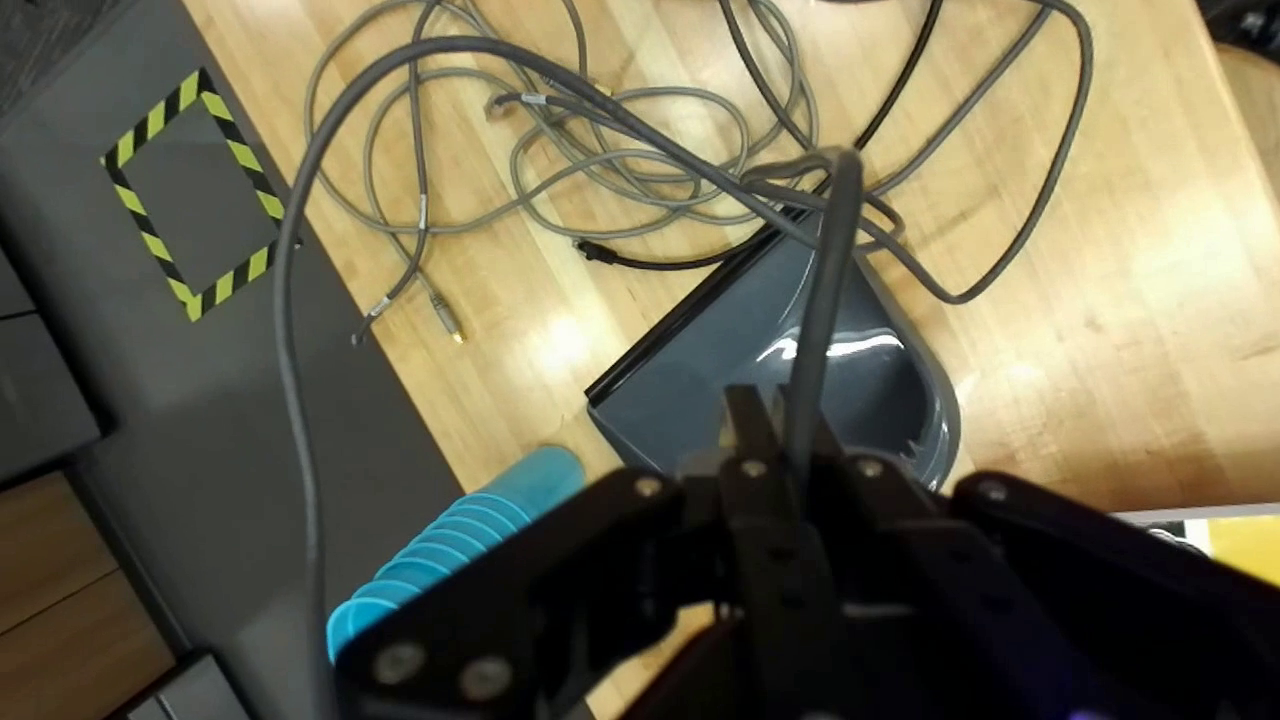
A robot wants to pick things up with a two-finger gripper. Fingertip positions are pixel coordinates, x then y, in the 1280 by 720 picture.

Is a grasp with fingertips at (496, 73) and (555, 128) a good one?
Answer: No

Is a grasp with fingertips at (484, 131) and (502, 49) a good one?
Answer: No

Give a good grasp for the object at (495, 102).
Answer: [[517, 147], [552, 63]]

